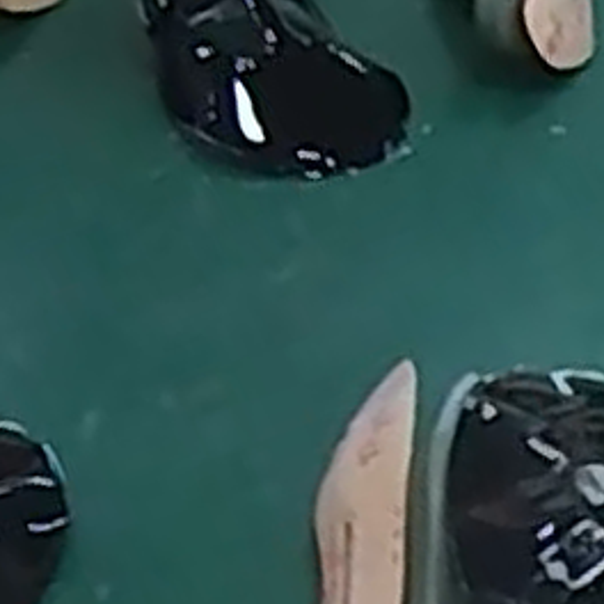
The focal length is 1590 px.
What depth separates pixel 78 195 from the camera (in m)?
0.86

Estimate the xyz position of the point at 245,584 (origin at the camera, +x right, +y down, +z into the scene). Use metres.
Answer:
(-0.022, 0.113, 0.636)

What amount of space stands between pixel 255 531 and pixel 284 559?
0.070 ft

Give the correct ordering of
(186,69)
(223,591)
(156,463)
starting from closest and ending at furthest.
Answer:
(223,591)
(156,463)
(186,69)

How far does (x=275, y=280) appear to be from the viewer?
79.8 cm

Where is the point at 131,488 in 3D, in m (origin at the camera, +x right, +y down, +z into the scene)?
(-0.075, 0.082, 0.694)

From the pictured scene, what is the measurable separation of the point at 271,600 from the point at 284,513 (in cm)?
4.5

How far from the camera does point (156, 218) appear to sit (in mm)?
839

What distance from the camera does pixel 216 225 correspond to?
0.83 metres

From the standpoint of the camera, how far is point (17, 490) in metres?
0.68

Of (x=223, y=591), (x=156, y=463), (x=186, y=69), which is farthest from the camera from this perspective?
(x=186, y=69)

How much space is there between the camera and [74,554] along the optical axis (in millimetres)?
654

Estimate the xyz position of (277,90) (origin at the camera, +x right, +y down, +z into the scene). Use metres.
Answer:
(-0.014, -0.119, 0.904)

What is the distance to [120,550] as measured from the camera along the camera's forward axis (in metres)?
0.66

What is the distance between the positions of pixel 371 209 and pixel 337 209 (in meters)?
0.02

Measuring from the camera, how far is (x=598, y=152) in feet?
2.92

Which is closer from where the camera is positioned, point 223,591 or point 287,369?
point 223,591

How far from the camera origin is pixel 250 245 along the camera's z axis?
81.9 centimetres

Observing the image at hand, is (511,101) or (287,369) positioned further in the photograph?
(511,101)

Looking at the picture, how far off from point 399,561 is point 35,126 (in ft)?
1.40

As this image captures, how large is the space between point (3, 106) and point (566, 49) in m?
0.33

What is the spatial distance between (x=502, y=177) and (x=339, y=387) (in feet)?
0.64
